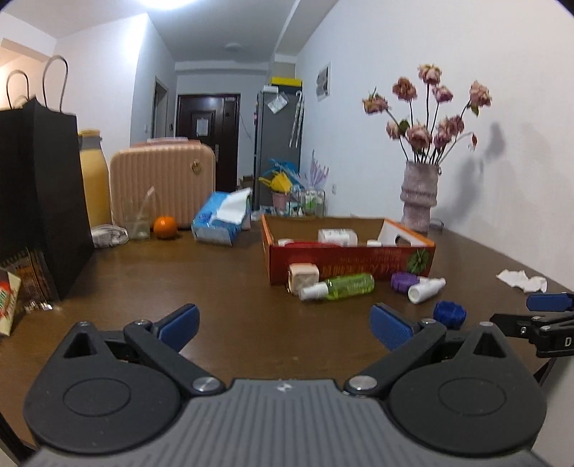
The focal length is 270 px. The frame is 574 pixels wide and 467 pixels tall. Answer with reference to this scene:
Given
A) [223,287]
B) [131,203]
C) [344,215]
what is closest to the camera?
[223,287]

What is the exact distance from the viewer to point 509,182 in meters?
0.623

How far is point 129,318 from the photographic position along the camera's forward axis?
311 mm

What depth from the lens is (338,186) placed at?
2096 mm

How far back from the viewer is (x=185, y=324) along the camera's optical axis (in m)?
0.119

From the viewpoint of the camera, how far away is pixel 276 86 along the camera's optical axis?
9.923 feet

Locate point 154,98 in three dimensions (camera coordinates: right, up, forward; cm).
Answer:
(-192.0, 206.3, 320.2)

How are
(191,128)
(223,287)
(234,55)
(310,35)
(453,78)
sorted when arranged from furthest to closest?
(191,128) > (234,55) > (310,35) > (453,78) > (223,287)

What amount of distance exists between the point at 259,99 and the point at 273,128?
16.08 inches

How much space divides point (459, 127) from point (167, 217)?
36.03 inches

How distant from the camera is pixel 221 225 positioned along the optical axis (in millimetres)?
586

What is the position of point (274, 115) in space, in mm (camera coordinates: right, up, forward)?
(-137, 1506, 3023)

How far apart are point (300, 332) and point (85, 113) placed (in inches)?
126.74

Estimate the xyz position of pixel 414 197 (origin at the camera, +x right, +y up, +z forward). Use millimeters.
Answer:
(429, 140, 819)

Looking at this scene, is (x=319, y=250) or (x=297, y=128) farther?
(x=297, y=128)

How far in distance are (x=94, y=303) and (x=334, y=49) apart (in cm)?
255.7

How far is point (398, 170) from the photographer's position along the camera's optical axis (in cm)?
129.3

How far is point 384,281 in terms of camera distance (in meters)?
0.471

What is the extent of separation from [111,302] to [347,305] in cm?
36.2

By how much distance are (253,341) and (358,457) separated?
0.281 m

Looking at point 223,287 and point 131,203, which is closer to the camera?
point 223,287

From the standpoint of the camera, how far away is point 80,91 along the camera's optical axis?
1996mm
